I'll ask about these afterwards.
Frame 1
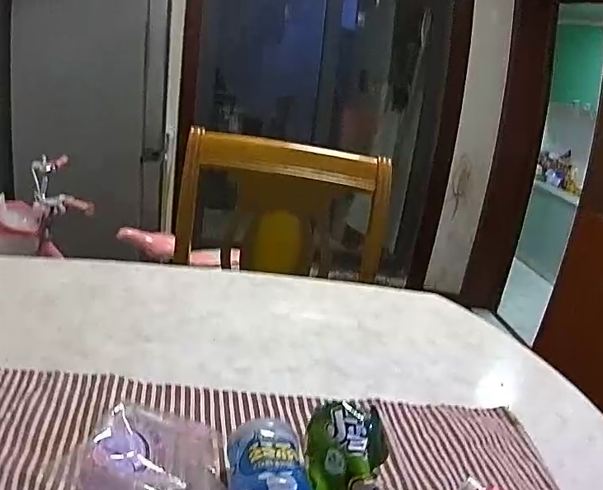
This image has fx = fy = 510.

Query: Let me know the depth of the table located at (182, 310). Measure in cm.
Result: 63.6
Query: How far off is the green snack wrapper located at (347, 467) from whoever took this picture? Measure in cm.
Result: 34.8
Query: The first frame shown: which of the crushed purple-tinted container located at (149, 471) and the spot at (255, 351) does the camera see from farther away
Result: spot at (255, 351)
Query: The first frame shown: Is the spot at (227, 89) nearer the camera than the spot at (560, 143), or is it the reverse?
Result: spot at (227, 89)
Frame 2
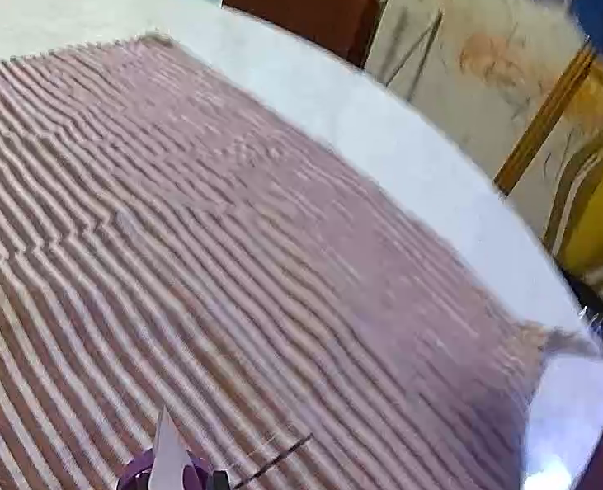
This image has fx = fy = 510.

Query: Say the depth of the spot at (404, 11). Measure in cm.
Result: 169.8
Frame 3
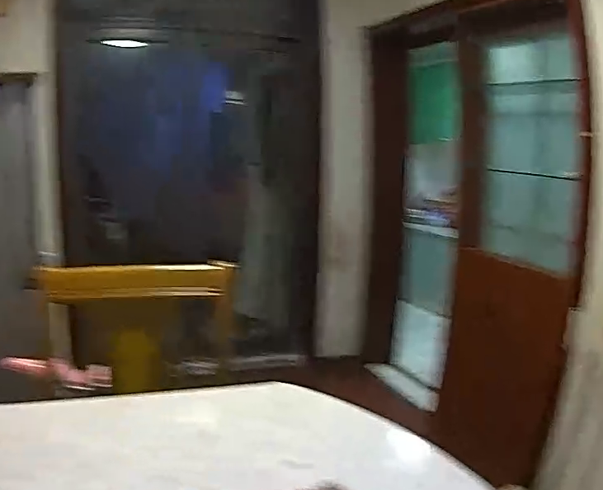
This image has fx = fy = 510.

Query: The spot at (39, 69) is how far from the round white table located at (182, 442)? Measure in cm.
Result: 232.7
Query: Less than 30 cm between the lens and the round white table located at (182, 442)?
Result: No
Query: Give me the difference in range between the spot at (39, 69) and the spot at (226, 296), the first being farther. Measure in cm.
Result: 123.7
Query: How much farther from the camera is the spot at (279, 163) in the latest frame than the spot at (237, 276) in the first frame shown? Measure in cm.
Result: 234.1
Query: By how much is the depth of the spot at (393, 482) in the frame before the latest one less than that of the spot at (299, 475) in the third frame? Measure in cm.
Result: 41.7
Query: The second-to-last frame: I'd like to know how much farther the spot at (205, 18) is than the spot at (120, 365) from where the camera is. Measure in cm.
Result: 38.5
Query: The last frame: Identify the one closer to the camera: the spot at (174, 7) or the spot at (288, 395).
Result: spot at (288, 395)
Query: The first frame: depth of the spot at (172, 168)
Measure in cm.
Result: 228.4
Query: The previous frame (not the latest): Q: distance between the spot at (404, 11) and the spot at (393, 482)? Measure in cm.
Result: 181.7
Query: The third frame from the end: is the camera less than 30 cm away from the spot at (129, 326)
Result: No
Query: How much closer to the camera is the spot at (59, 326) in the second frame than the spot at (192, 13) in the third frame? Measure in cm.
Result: 252.1
